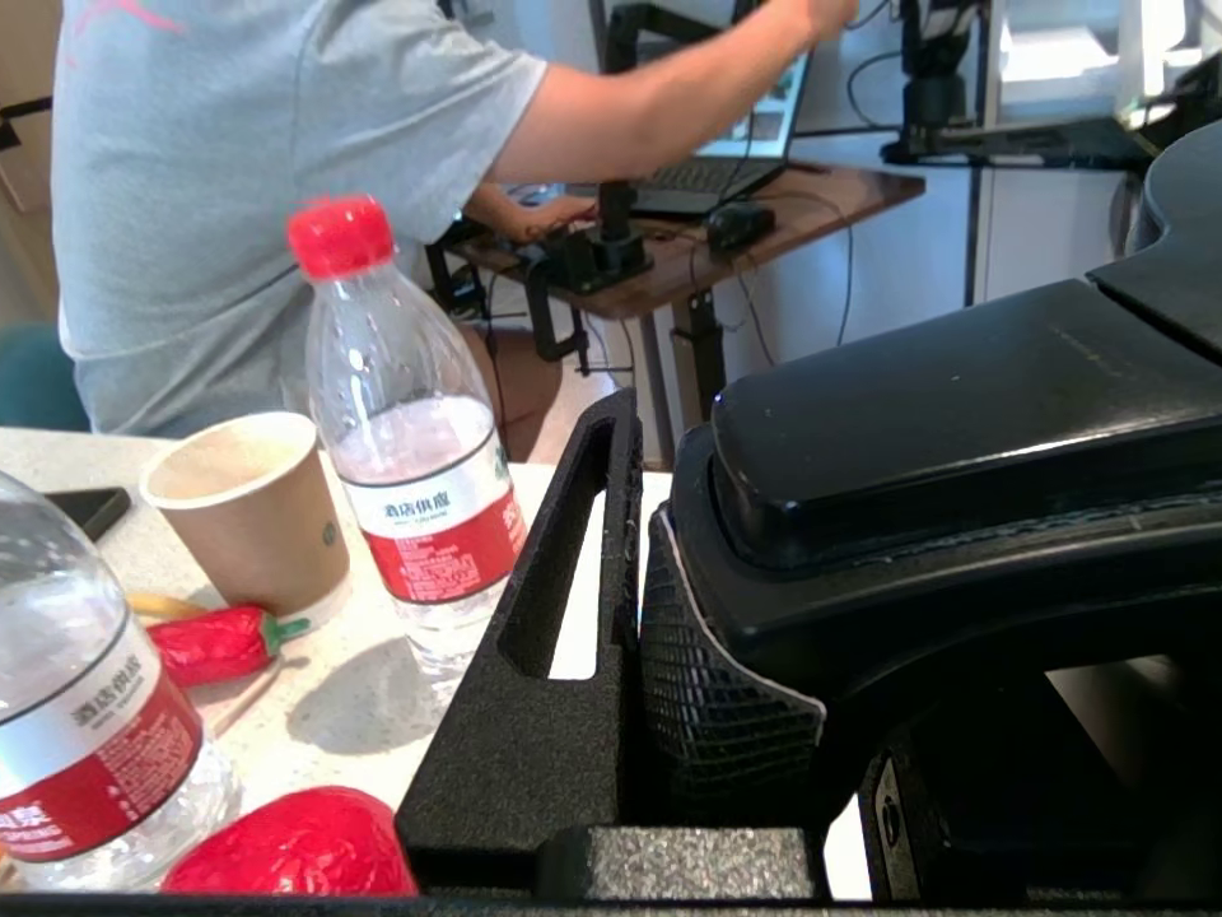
[INFO] length (the tan paper cup): 10.0 cm.
[INFO] the tan paper cup camera distance: 37.1 cm.
